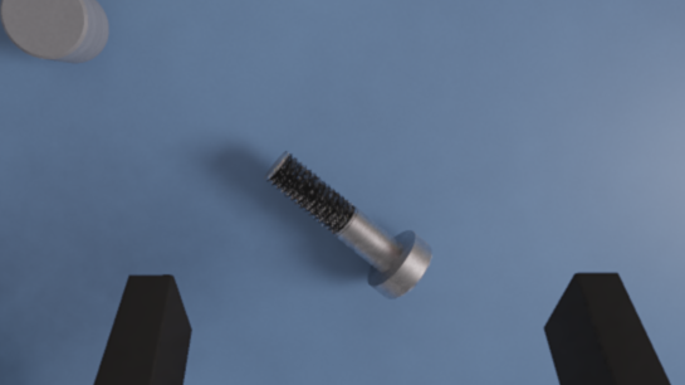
Q1. Looking at the image, does the cylinder sit to the right of the end effector?
A1. no

Q2. Determine the axial distance between the fingertips and the spot at x=626, y=225. Answer in cm. A rough figure will do. Tell me briefly.
A2. Close to 5 centimeters.

Q3. Tell me which way, left or right, the TCP should go for the spot at x=507, y=247. Tell me briefly.
A3. Right, I think.

Q4. If the hand keeps moving straight where it points, how far until the fingertips are level with the bolt in cm? A rough figure will do. Tell me briefly.
A4. About 3 centimeters along the axis.

Q5. Where does the spot at x=626, y=225 sit, left or right, with respect to the gripper? Tell me briefly.
A5. Should be right.

Q6. Estimate how much forward motion is left before the fingertips come level with the cylinder. Answer in cm. A rough figure will do. Tell me briefly.
A6. Around 5 centimeters forward.

